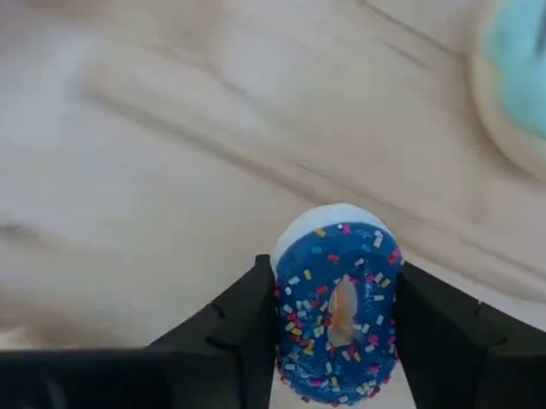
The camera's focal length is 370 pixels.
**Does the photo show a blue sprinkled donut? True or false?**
true

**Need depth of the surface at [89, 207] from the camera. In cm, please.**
13.3

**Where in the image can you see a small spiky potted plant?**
not in view

